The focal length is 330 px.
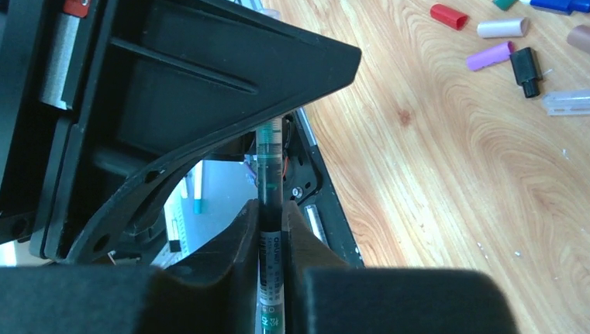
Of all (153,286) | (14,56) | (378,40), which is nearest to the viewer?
(153,286)

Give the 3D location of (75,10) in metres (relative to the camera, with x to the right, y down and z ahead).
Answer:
(-0.067, -0.048, 0.099)

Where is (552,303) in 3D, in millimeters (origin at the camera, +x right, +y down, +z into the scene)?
(170, 90, 223)

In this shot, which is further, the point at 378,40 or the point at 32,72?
the point at 378,40

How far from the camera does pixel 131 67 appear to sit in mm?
111

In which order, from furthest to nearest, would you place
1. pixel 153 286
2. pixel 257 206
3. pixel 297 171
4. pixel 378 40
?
pixel 297 171
pixel 378 40
pixel 257 206
pixel 153 286

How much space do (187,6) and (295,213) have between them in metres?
0.081

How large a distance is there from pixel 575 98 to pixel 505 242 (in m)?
0.106

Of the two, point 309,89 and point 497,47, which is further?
point 497,47

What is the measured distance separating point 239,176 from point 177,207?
31.1 cm

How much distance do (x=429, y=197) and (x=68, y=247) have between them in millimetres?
267

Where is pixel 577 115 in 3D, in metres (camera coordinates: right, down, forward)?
(0.181, -0.033, 0.215)

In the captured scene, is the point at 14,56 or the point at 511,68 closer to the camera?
the point at 14,56

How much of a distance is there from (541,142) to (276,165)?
207 millimetres

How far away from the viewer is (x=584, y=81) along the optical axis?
213 mm

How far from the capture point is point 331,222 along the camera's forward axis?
388 mm

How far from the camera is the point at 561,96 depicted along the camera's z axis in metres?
0.215

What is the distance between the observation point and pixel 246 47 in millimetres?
112

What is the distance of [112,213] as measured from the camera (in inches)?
4.27

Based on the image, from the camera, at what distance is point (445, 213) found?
0.282 metres

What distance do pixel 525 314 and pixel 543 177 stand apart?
95mm

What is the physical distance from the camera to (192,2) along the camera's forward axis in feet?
0.351

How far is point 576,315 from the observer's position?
8.40 inches
